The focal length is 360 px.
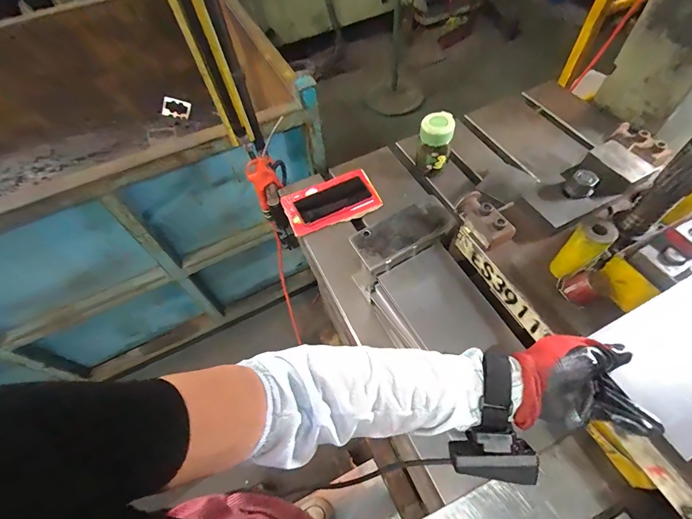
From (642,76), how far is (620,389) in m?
0.81

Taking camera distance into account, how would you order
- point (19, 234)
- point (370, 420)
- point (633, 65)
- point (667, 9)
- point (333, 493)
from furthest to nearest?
point (333, 493)
point (19, 234)
point (633, 65)
point (667, 9)
point (370, 420)

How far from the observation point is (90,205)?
916 millimetres

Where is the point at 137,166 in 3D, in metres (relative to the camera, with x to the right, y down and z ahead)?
(-0.518, -0.231, 0.885)

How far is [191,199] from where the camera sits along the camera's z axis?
106.3cm

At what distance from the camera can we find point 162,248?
114.2cm

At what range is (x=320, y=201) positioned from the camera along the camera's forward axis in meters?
0.79

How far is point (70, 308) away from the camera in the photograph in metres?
1.18

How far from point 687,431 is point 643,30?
0.83 metres

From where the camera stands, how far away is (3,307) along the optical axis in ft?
3.62

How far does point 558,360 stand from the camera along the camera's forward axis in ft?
1.07

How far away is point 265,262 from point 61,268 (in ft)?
2.12

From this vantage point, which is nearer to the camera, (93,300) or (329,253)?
(329,253)

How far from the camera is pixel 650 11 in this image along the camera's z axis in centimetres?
71.9

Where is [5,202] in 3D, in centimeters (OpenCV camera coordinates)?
(-81.2, -13.7, 84.7)

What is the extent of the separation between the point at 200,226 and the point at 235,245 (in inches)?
5.75

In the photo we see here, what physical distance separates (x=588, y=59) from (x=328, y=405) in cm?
124.0

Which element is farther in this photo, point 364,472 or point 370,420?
point 364,472

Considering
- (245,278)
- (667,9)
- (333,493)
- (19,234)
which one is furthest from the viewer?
(245,278)

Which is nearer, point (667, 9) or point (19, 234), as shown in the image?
point (667, 9)

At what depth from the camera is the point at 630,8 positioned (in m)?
0.92

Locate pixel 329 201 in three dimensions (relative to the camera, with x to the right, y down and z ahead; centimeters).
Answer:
(-3.6, -12.8, 78.6)

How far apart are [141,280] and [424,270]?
103.4 centimetres
